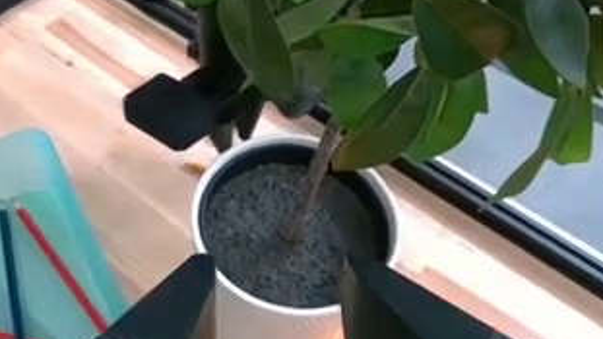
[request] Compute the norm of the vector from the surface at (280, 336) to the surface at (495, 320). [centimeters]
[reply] 21.9
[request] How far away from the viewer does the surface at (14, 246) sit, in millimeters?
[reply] 499
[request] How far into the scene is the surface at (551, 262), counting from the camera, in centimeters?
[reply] 57.0
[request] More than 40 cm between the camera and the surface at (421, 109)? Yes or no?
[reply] No.
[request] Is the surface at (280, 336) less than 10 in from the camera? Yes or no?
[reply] No.
